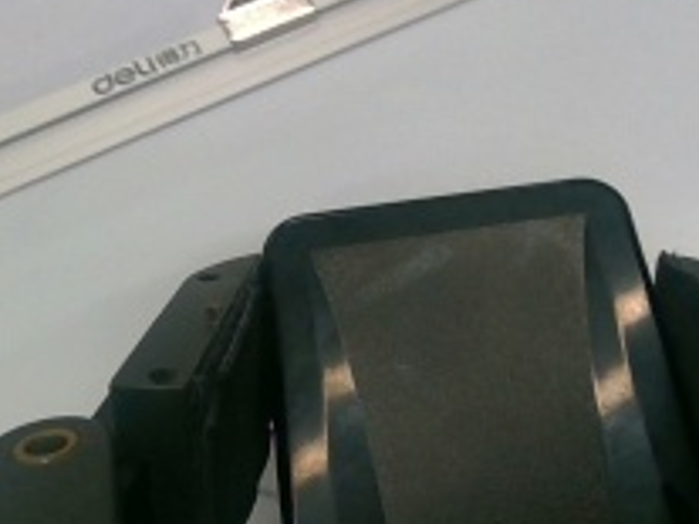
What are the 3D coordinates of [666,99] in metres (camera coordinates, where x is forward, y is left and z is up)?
(0.147, -0.064, 0.033)

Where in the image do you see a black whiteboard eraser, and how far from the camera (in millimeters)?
(464, 454), 79 millimeters

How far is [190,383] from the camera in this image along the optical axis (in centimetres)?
7.0

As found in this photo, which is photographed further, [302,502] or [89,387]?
[89,387]

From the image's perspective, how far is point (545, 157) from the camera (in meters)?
0.14

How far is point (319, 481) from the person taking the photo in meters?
0.08

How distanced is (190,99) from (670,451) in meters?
0.11

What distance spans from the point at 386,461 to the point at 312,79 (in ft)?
0.29

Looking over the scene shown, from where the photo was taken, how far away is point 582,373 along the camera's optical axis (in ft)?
0.27

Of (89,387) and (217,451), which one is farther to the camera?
(89,387)

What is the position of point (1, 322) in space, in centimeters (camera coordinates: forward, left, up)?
(13.0, 6.1, -1.1)

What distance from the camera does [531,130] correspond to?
5.66 inches

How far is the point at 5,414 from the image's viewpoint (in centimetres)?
12.4

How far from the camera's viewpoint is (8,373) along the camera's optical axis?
0.13m

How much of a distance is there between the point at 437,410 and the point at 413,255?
21 millimetres

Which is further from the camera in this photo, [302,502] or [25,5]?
[25,5]

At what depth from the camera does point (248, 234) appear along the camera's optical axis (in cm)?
13.5

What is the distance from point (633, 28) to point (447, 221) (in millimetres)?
88
